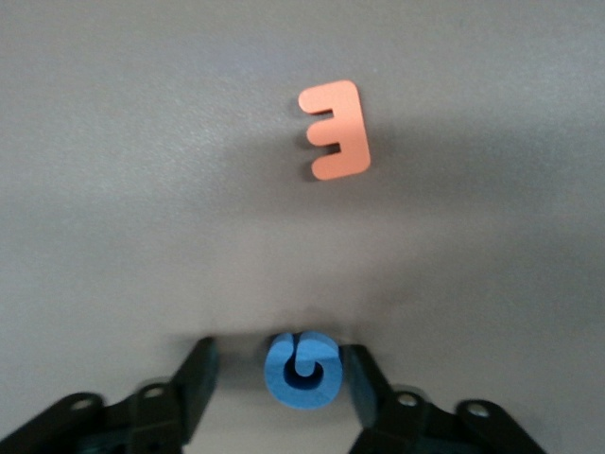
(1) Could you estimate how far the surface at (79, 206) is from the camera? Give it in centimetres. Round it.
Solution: ~15 centimetres.
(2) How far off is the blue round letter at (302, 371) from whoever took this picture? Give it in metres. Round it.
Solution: ~0.14 metres.
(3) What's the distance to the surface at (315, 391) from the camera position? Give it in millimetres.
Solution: ~145 millimetres.
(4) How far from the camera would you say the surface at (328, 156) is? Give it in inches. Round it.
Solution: ~5 inches.
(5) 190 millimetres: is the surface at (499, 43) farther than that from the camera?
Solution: No.
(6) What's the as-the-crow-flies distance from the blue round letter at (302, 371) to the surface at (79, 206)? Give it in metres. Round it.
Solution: ~0.11 metres.
